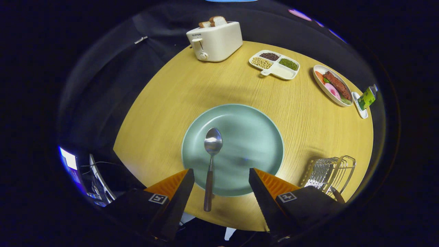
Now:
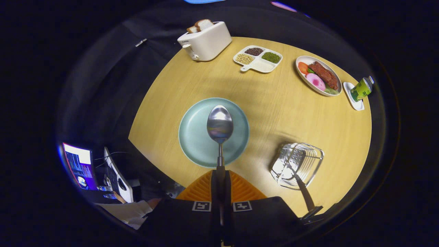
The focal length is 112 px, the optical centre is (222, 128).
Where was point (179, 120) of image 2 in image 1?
[180, 132]
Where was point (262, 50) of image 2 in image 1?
[277, 56]
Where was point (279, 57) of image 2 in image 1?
[296, 65]
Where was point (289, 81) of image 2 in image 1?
[310, 90]
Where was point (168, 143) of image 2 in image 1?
[164, 162]
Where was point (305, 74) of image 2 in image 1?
[323, 84]
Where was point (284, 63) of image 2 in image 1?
[302, 72]
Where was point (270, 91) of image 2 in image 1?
[295, 100]
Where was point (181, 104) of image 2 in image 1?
[183, 111]
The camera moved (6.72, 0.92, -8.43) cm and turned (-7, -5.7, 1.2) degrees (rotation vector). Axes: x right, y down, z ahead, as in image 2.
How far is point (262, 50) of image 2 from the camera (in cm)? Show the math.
Match in image 1: (277, 56)
Lens distortion: too large to triangulate
Depth by eye ≈ 32.4 cm
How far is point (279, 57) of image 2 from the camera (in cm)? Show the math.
Match in image 1: (296, 65)
Lens distortion: too large to triangulate
Depth by eye ≈ 29.8 cm
